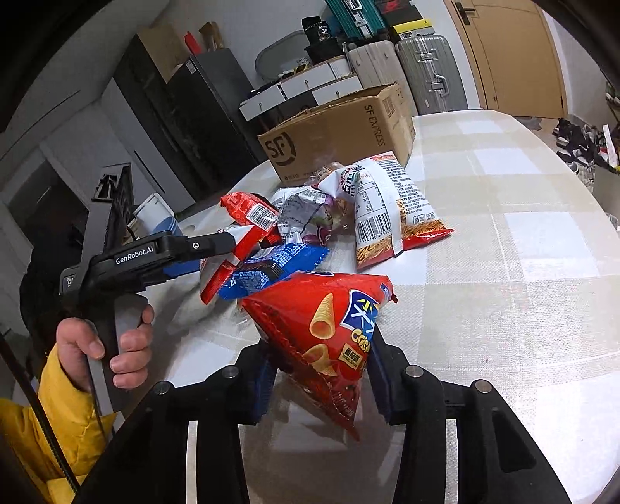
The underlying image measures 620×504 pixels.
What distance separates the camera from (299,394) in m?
0.14

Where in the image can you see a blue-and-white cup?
(159, 221)

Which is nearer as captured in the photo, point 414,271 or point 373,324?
point 373,324

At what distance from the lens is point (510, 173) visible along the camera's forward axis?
7.45 inches

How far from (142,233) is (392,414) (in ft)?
4.19

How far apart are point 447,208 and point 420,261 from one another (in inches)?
2.83

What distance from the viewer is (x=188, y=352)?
0.22 meters

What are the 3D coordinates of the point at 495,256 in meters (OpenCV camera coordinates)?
(0.130, -0.008, 0.142)

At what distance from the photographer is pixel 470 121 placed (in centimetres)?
32.3

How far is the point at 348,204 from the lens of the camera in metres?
0.20

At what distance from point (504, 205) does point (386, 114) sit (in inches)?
6.33

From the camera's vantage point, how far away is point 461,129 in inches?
12.25

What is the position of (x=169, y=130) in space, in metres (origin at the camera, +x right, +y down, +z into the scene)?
(-1.755, -1.589, 2.006)

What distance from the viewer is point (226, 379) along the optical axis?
0.07m

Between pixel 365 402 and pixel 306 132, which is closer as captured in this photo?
pixel 365 402

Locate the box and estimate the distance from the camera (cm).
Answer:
(341, 135), 26.4 cm

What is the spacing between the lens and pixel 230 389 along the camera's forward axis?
0.07 m

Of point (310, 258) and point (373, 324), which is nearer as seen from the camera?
point (373, 324)

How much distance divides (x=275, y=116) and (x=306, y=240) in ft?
6.95

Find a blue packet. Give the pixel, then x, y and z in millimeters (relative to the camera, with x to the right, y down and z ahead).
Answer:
(271,267), at (-43, 0, 207)
